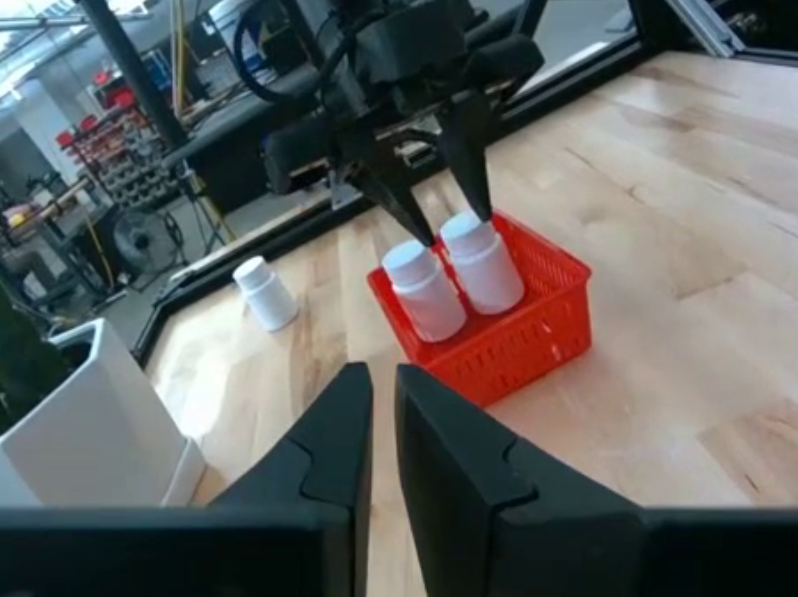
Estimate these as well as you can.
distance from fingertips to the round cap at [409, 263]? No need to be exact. 30cm
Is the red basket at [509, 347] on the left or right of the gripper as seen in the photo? Right
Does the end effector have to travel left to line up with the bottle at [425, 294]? No
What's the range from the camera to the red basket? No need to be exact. 35cm
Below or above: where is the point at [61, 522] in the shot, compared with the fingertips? Below
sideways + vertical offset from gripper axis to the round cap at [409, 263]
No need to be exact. Right 4cm, down 7cm
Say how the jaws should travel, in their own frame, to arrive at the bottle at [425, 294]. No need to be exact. Right 5cm, down 9cm, forward 28cm
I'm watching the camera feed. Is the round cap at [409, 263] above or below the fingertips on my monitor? Above
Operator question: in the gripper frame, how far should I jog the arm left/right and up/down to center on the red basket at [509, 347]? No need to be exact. Right 10cm, down 10cm
